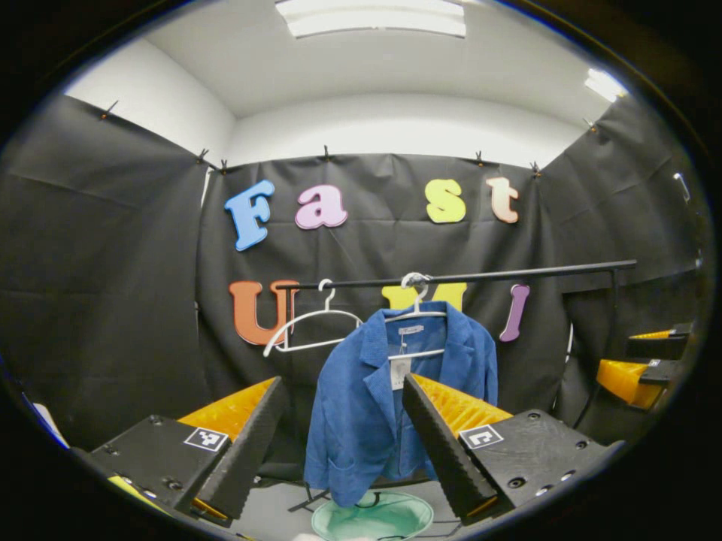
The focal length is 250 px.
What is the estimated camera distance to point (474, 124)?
4.638 feet

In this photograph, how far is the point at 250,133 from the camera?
1.612 meters

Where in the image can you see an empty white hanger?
(309,327)

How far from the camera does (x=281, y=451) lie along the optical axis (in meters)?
0.806

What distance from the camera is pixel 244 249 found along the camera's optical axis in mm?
928

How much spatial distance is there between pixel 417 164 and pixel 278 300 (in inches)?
35.35

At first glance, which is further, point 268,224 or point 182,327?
point 268,224

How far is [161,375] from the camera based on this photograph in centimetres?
54.9

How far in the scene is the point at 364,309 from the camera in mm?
865

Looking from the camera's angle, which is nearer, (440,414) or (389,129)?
(440,414)

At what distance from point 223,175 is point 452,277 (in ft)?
3.875

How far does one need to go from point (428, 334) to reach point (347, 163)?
0.924m

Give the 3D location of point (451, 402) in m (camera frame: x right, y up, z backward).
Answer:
(0.052, -0.083, -0.108)

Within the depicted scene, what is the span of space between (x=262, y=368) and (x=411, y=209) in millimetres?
962

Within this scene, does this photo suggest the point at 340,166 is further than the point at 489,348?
Yes

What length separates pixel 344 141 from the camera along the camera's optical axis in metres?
1.501

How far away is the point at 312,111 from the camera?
1.590 meters

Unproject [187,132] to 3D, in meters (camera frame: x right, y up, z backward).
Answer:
(-1.234, 1.167, -1.120)
